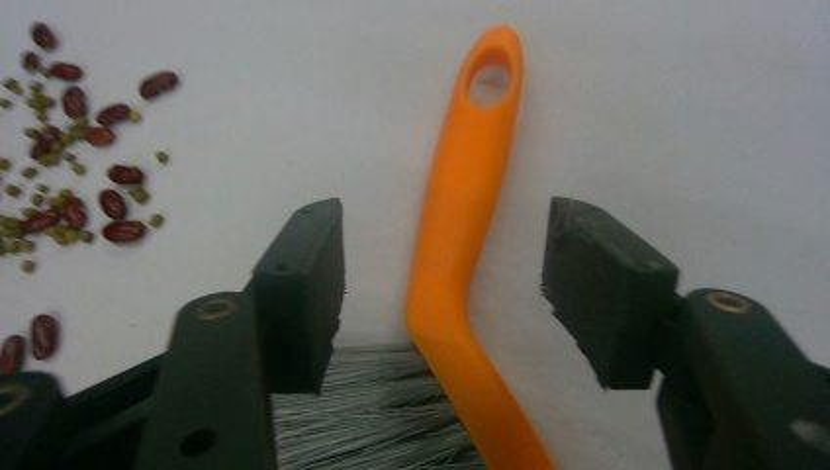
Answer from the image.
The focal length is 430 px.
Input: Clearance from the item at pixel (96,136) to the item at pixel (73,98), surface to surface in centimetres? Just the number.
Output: 1
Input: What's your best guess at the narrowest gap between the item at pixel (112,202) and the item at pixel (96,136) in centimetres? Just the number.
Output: 2
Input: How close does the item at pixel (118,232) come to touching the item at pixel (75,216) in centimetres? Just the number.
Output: 1
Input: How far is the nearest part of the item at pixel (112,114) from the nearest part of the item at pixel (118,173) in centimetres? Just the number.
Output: 2
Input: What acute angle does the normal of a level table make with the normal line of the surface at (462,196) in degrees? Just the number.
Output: 5
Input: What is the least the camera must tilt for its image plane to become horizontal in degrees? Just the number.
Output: 18
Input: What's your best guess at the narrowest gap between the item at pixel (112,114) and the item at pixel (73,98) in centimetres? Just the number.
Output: 1
